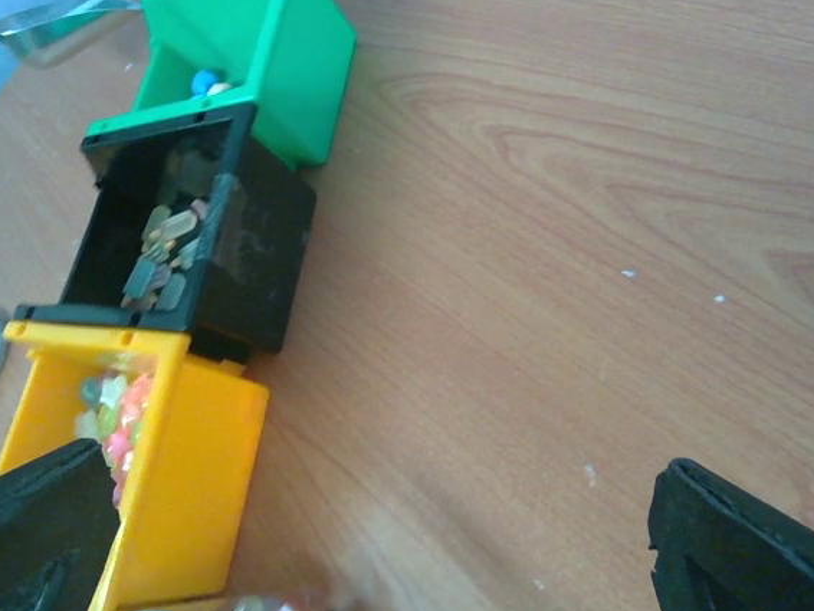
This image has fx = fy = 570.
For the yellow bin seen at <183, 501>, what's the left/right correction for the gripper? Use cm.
9 to the left

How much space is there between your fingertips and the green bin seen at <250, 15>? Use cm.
36

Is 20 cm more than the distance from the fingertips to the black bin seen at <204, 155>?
no

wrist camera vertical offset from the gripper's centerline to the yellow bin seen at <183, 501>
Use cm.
12 down

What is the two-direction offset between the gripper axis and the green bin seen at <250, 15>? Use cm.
9 to the left, then 7 up

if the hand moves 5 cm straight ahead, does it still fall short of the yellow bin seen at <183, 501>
yes

